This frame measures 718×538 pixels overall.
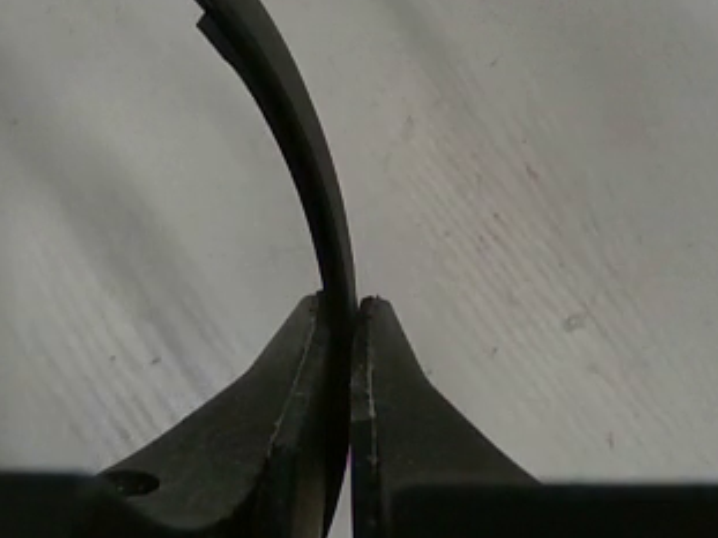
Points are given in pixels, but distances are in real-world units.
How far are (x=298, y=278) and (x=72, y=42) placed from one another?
8.3cm

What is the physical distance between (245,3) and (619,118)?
136 mm

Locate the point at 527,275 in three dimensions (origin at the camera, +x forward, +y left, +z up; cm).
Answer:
(23.0, -4.3, -0.2)

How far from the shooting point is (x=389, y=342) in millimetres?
120

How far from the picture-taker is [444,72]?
0.228 metres

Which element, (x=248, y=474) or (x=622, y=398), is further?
(x=622, y=398)

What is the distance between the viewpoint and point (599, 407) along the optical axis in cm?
23.1

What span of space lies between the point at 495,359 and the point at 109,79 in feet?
0.397

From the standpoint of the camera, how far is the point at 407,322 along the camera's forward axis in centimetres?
23.1

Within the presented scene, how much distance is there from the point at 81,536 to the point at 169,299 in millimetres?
199

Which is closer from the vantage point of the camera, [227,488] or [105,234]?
[227,488]

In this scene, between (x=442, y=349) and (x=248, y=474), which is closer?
(x=248, y=474)

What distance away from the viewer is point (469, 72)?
228 mm

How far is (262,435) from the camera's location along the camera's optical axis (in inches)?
3.54

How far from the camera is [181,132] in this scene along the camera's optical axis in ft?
0.752

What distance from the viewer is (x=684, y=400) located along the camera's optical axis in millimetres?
230

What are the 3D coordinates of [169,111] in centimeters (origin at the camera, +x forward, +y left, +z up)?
(22.9, 4.8, 4.0)

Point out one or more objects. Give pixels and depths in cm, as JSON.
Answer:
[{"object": "thin headband", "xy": [250, 35], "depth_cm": 11.8}]
